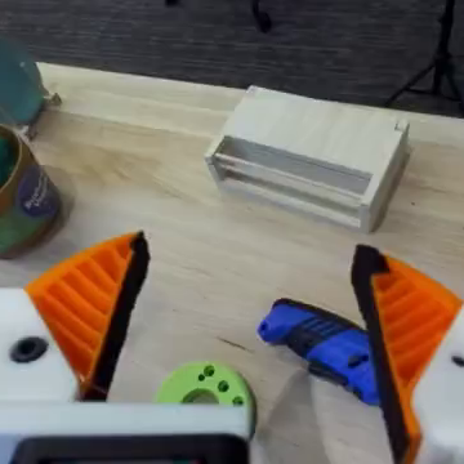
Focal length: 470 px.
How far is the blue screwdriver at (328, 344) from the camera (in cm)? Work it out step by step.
True span: about 5.3 cm
Edges: (313, 372), (344, 318)
Apparent span = sqrt((344 - 313)^2 + (372 - 318)^2) = 62 px
Depth = focal length * true span / apparent span = 470 * 5.3 / 62 = 40.2 cm
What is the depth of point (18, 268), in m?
0.55
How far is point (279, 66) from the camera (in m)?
1.94
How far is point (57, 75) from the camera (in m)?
0.73
